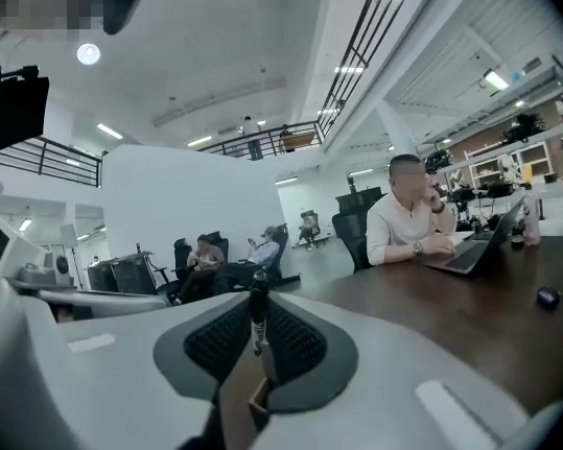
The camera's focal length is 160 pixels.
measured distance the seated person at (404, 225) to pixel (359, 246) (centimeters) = 50.3
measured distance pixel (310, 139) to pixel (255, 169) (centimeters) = 278.4
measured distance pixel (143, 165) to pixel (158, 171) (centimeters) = 44.8
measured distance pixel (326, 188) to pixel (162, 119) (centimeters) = 705.3
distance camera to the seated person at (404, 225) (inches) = 29.8
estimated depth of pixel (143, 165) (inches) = 93.6
